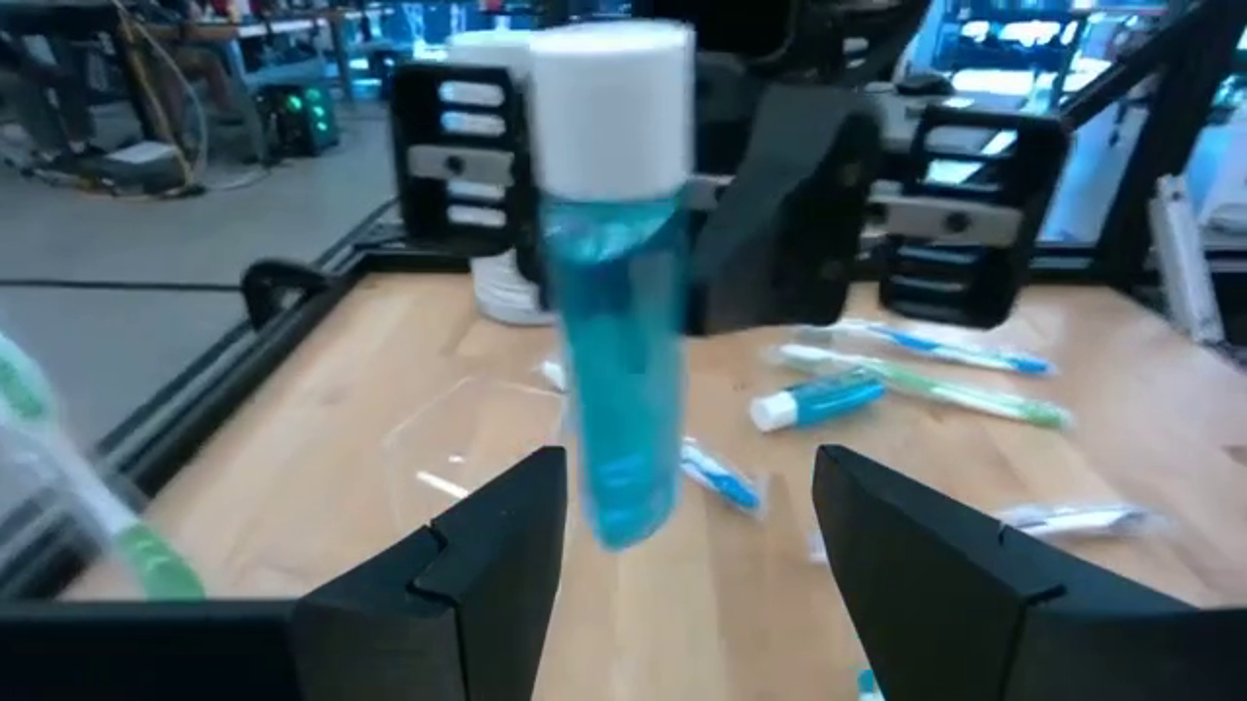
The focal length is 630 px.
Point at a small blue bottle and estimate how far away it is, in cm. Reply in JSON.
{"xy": [612, 67], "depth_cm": 8.3}
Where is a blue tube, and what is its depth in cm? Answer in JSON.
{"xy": [616, 242], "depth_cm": 9.2}
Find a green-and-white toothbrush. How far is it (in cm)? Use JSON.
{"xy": [32, 431], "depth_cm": 15.9}
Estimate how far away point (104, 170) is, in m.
3.363
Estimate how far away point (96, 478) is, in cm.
17.1
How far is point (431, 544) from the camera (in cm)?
7.0
